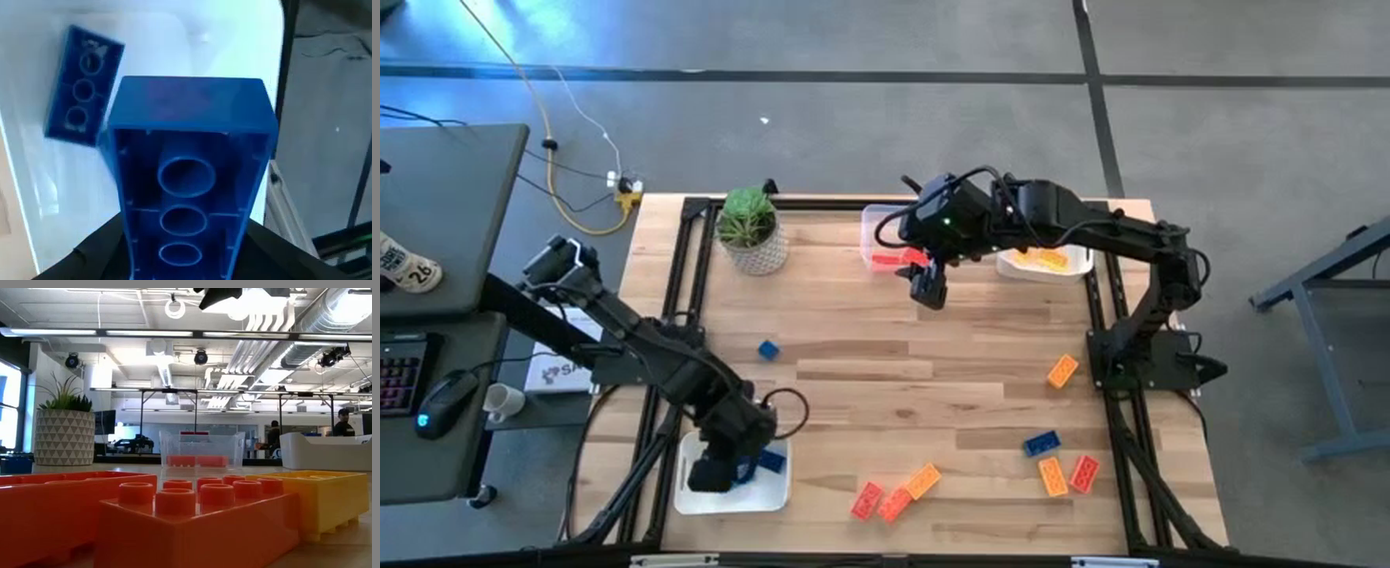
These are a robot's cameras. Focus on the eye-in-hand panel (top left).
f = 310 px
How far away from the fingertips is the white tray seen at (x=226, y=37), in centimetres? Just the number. 14.2
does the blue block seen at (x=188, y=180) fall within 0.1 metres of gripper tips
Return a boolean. True
